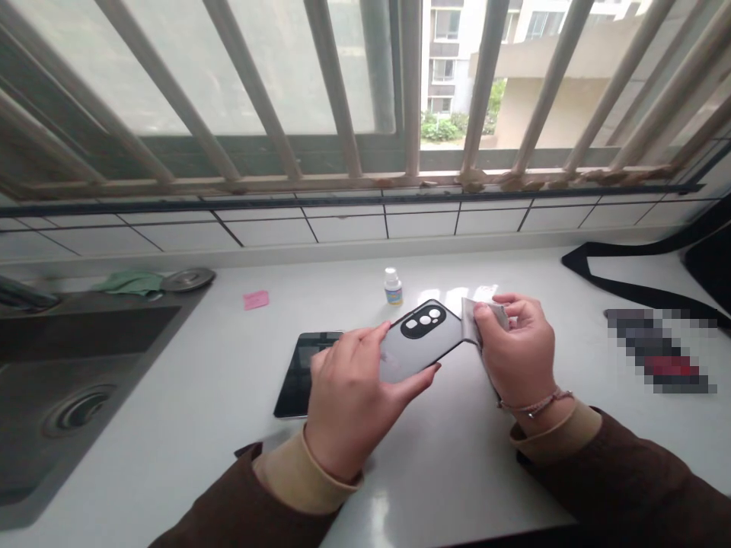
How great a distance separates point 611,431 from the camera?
177 millimetres

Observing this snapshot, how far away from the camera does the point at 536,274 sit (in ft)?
1.582

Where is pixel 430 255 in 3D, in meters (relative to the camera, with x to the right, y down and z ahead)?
(0.146, -0.054, 0.524)

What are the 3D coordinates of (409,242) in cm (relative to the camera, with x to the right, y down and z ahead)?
(10.0, -9.2, 53.1)

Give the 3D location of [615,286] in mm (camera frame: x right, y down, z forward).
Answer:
(486, 32, 384)

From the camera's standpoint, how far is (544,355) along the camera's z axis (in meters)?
0.219

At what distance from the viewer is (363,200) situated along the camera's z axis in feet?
1.508

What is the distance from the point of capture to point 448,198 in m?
0.440

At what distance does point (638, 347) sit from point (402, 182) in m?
0.540

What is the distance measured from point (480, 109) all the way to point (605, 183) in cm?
31.3

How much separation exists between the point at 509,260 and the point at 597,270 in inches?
6.73

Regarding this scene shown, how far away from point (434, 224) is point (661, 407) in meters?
0.520

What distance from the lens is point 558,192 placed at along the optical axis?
16.26 inches

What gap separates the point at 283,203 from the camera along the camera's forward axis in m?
0.478

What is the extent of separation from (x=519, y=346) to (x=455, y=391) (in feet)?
0.507

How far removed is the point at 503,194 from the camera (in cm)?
42.6

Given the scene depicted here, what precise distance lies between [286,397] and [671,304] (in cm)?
65.6

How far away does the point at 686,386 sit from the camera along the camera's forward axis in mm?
254
